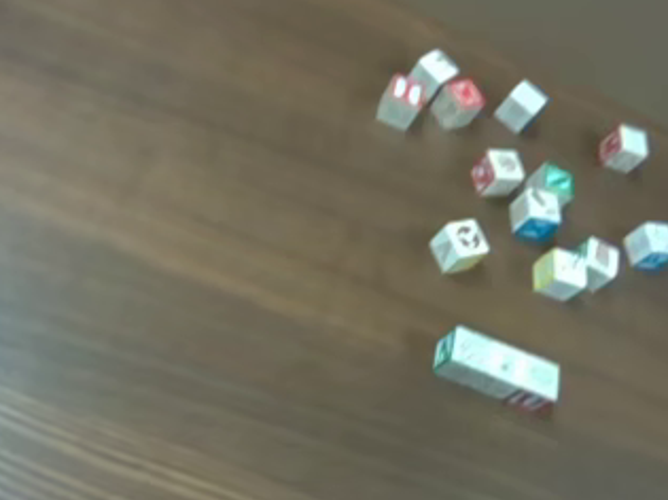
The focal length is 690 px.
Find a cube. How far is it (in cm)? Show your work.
Pixel: (514, 376)
Edge pixels: (437, 346), (557, 394)
Size in pixels = √((557 − 437)² + (394 − 346)²) = 129 px
Real size ≈ 9.5 cm
Distance from the camera = focal length × real size ÷ size in pixels = 690 × 9.5 ÷ 129 = 50.8 cm
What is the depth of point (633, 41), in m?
0.666
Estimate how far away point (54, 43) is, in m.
0.545
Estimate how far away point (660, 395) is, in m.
0.578
